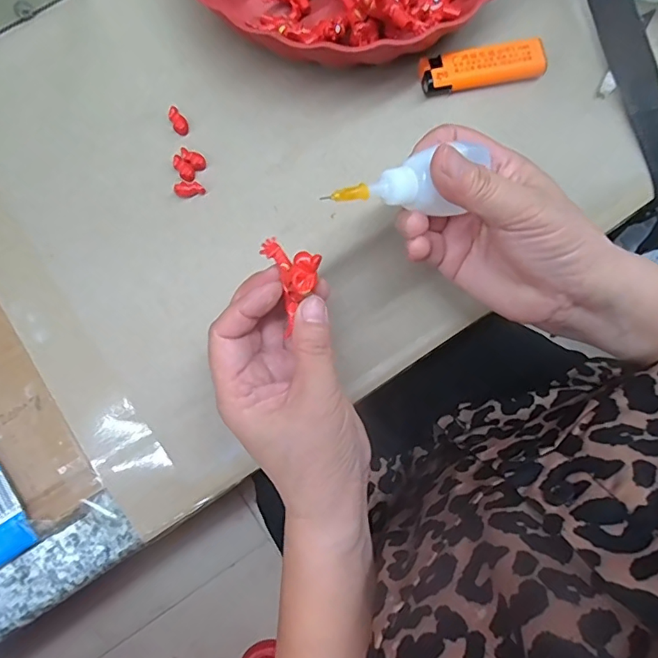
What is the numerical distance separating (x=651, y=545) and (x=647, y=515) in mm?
12

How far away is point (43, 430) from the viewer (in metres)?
0.28

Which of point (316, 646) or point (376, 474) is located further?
point (376, 474)

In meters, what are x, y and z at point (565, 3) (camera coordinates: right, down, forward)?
(0.167, -0.230, 0.350)

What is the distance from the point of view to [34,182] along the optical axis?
310 mm

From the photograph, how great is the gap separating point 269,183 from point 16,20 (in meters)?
0.20

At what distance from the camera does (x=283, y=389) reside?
24.7 centimetres

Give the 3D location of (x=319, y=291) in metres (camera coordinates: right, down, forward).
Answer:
(-0.005, -0.019, 0.252)

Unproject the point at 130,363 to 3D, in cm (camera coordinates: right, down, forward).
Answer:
(-11.7, 2.1, 29.2)

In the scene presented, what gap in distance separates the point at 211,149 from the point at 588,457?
276 mm

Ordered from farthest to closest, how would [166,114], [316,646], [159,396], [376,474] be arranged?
1. [376,474]
2. [166,114]
3. [159,396]
4. [316,646]

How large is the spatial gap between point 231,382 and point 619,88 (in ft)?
1.05

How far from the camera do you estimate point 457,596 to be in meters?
0.20

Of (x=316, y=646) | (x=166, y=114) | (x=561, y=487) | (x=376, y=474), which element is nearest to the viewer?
(x=561, y=487)

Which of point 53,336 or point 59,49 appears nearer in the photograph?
point 53,336

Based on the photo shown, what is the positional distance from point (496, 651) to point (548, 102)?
32.3cm

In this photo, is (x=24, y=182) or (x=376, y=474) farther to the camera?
(x=376, y=474)

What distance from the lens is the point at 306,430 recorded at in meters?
0.23

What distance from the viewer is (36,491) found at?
27.8 cm

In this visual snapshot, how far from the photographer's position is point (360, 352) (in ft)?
1.00

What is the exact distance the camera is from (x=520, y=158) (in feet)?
0.84

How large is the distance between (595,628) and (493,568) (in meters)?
0.04

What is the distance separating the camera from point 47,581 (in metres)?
0.28
